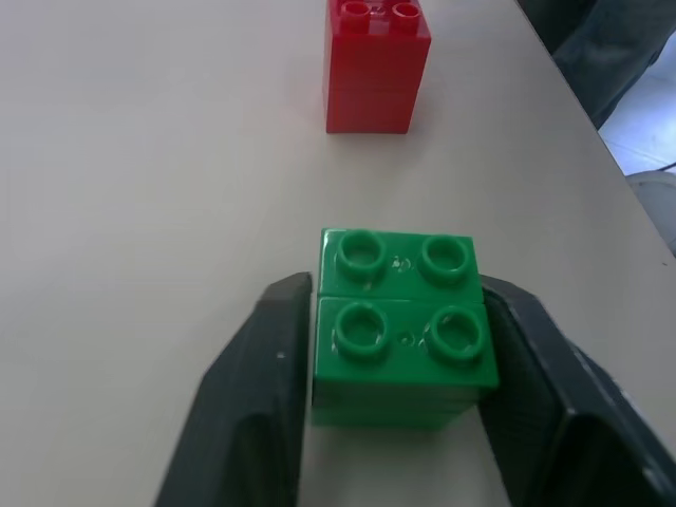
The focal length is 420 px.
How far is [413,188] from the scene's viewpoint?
0.439 feet

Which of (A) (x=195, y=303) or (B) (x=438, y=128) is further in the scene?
(B) (x=438, y=128)

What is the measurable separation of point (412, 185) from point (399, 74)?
3.5 cm

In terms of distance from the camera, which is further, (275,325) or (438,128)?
(438,128)

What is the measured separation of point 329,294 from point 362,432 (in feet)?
0.111

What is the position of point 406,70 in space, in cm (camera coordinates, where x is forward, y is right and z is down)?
(12.8, 2.1, -5.7)

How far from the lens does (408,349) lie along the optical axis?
74mm

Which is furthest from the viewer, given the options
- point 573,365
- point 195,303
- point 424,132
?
point 424,132

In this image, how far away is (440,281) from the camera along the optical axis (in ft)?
0.263

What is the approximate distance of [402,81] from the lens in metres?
0.131

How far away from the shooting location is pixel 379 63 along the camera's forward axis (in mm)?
126

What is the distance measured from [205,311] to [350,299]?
0.045 meters

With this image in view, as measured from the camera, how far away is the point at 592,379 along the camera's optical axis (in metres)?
0.062

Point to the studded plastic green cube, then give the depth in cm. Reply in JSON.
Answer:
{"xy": [404, 329], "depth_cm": 7.6}

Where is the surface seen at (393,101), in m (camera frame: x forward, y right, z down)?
(0.136, 0.018, -0.050)

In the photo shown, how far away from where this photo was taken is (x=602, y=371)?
0.064m

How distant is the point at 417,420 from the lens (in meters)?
0.088
